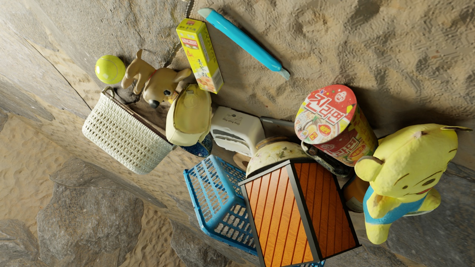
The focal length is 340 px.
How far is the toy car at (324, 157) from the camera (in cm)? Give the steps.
Opposite edges: (301, 146), (351, 174)
Actual size ~ 10.8 cm
Size in pixels = sqrt((351 - 301)**2 + (174 - 146)**2) = 57 px
Depth = focal length * actual size / size in pixels = 340 * 10.8 / 57 = 64.4 cm
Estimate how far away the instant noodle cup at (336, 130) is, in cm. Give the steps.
Opposite edges: (314, 90), (353, 166)
Actual size ~ 13.1 cm
Size in pixels = sqrt((353 - 314)**2 + (166 - 90)**2) = 85 px
Depth = focal length * actual size / size in pixels = 340 * 13.1 / 85 = 52.4 cm
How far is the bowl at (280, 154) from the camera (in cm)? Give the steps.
Opposite edges: (245, 176), (309, 156)
Actual size ~ 13.5 cm
Size in pixels = sqrt((309 - 245)**2 + (176 - 156)**2) = 67 px
Depth = focal length * actual size / size in pixels = 340 * 13.5 / 67 = 68.5 cm
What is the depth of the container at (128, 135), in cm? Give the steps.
Opposite edges: (94, 107), (157, 165)
Actual size ~ 23.5 cm
Size in pixels = sqrt((157 - 94)**2 + (165 - 107)**2) = 86 px
Depth = focal length * actual size / size in pixels = 340 * 23.5 / 86 = 92.9 cm
